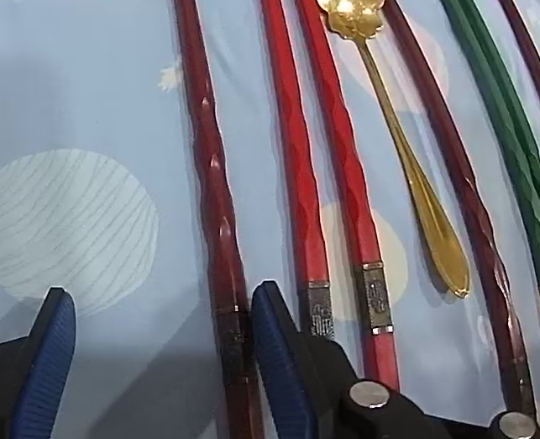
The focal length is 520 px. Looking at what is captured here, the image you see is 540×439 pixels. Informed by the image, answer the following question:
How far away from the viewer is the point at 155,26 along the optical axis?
0.154 m

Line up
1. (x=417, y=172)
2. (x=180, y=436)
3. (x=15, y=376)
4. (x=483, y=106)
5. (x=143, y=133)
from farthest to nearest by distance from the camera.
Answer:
(x=483, y=106), (x=417, y=172), (x=143, y=133), (x=180, y=436), (x=15, y=376)

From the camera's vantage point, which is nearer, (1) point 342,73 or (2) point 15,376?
(2) point 15,376

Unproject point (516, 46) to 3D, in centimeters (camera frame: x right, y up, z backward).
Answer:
(11.4, 7.2, -20.4)

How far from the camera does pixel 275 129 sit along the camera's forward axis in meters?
0.154

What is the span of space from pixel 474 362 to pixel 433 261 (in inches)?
1.36

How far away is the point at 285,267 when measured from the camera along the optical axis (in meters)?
0.141

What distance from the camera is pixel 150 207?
0.135m

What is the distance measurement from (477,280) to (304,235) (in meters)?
0.062

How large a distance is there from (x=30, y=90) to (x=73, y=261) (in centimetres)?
5.4

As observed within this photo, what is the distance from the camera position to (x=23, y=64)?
137 millimetres

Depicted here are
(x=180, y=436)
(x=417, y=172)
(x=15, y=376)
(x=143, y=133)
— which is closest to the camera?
(x=15, y=376)

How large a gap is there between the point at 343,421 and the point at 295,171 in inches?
3.27

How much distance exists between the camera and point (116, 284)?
0.414 ft

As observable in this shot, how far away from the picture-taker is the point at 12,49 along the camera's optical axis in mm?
138

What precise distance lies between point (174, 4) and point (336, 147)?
71 millimetres

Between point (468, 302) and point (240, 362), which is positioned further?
point (468, 302)

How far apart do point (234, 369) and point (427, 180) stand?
3.39 inches

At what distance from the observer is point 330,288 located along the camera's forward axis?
0.465ft

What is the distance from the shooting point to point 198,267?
13.4 centimetres

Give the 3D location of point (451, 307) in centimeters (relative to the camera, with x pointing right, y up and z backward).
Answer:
(5.7, -2.7, -15.1)

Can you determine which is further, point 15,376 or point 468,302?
point 468,302

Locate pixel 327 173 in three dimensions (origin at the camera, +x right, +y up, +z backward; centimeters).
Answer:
(1.7, 1.3, -15.5)
